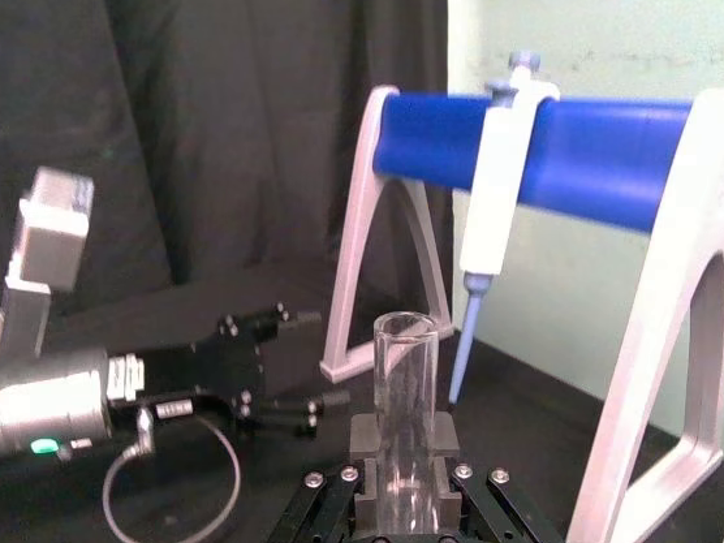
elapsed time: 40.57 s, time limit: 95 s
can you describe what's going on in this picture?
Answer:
a gripper at the bottom of the view is holding a clear, empty-looking glass tube upright. behind it, a white and blue pipette hangs on a stand with a blue bar and pale legs. another robot arm with a black gripper reaches in from the left, in front of a dark curtain.
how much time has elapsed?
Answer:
40.57 s have elapsed.
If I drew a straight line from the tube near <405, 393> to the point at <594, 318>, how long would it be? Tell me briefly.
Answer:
Looks like 77.4 cm.
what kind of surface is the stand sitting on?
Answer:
it's sitting on a dark, black-looking surface.
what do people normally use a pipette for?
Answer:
measuring and transferring small amounts of liquid
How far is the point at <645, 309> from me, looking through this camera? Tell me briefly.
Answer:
Roughly 26.9 cm.
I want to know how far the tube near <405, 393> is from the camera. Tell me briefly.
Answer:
Somewhere near 13.7 cm.
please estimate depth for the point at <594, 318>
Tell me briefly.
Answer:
Roughly 82.0 cm.
